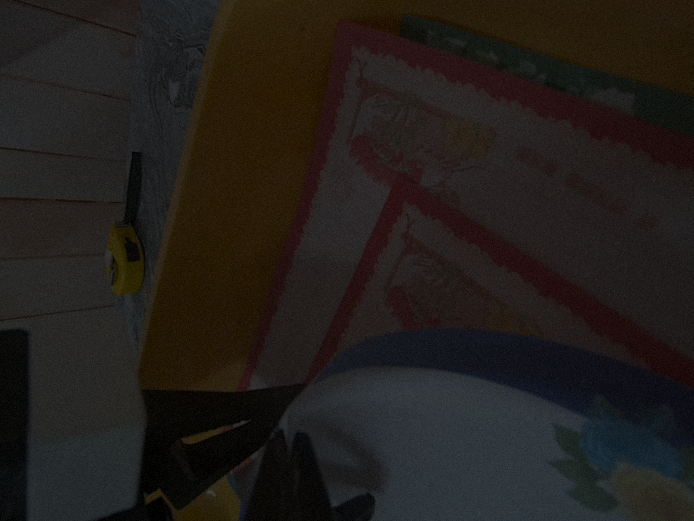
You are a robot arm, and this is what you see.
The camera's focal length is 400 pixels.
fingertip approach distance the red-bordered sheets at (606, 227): 3.6 cm
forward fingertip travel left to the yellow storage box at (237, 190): 9.8 cm
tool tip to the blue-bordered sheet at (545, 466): 6.2 cm
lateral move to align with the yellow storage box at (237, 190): Left 2.5 cm
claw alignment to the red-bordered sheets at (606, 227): Right 8.6 cm, up 4.0 cm
